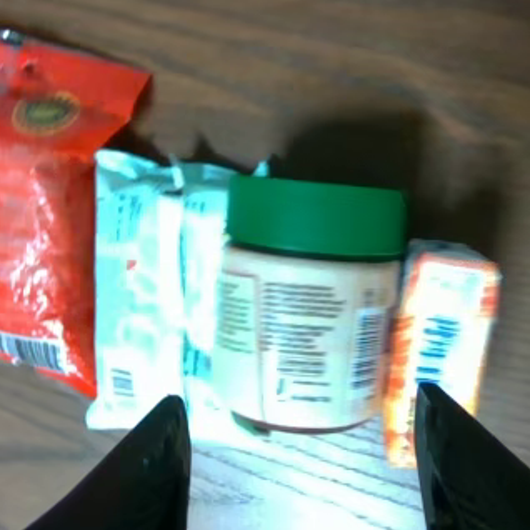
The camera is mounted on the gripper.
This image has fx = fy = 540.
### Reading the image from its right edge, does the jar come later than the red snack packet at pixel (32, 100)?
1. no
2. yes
1

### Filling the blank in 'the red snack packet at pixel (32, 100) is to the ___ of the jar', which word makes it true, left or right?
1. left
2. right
1

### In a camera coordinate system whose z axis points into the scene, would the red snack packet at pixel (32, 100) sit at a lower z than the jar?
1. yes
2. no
2

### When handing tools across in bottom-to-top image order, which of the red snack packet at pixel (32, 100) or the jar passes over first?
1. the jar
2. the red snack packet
1

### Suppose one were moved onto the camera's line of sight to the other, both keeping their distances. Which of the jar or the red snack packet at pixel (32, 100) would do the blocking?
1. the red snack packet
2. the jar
2

